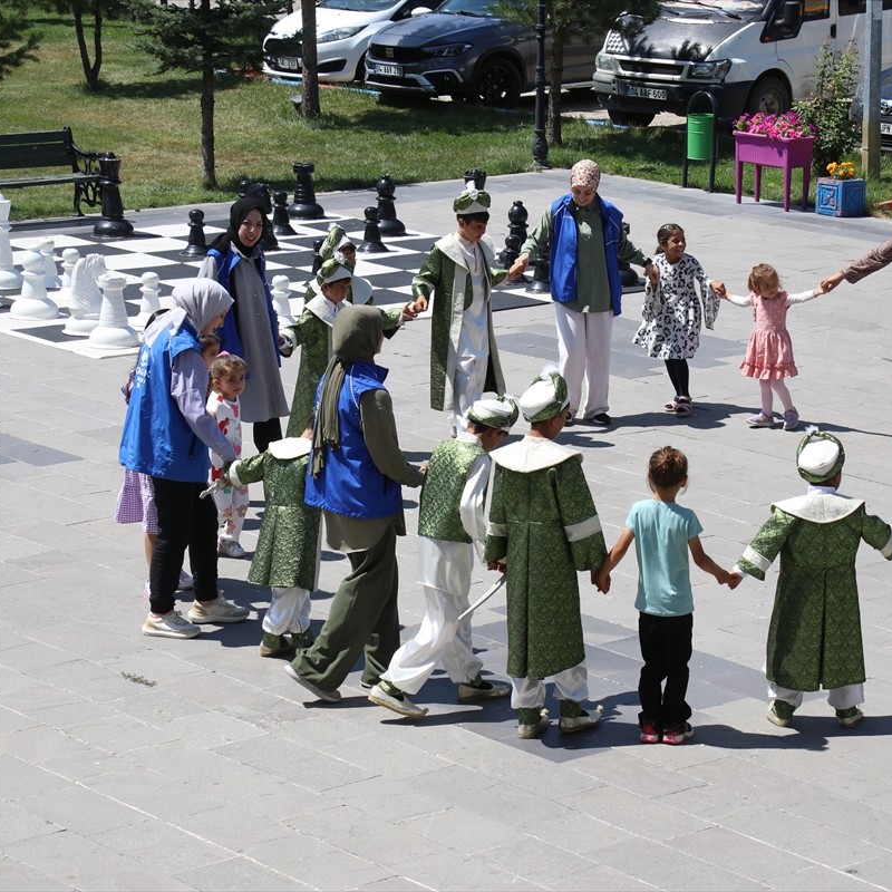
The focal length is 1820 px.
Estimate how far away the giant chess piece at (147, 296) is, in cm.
1453.9
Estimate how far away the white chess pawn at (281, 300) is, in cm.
1378.9
